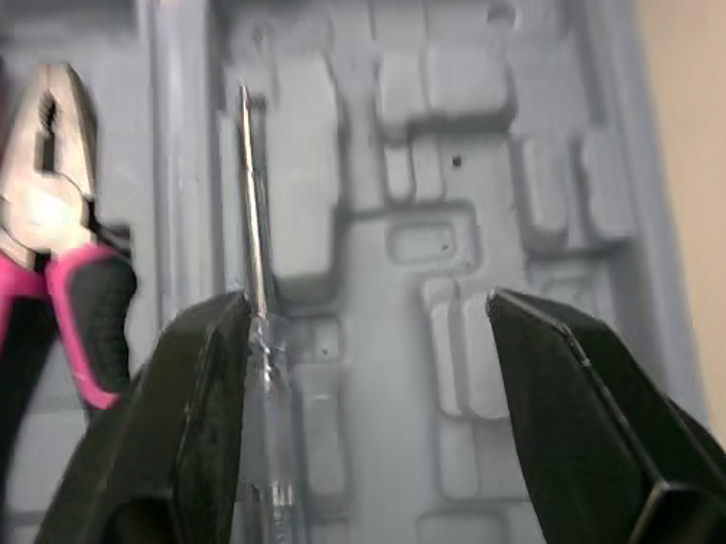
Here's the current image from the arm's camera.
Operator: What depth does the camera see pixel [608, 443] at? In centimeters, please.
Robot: 6.4
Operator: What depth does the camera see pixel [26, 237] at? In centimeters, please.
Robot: 13.9
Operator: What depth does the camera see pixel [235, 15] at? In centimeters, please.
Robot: 15.8
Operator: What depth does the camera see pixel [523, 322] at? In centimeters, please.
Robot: 9.3
